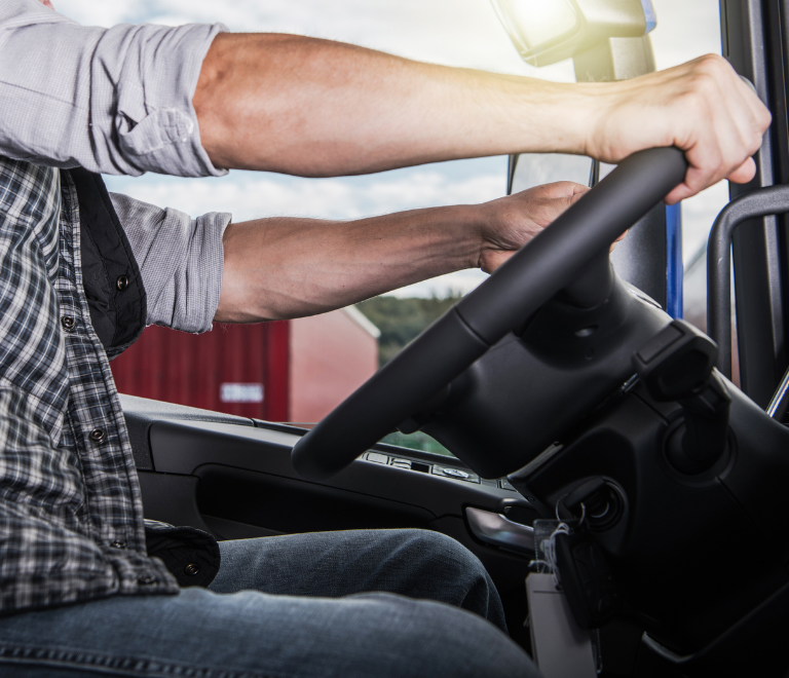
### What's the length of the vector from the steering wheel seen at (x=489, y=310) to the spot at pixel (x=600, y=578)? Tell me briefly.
Somewhere around 28.5 centimetres.

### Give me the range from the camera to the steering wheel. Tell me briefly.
Estimated at 78.8 centimetres.

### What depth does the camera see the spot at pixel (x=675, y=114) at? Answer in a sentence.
The spot at pixel (x=675, y=114) sits about 81.8 centimetres away.

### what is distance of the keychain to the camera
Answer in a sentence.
I'd estimate 90.2 centimetres.

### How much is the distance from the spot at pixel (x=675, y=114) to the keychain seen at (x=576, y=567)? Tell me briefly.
Just about 39.9 centimetres.

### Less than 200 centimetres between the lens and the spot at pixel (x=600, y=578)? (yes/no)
Yes.

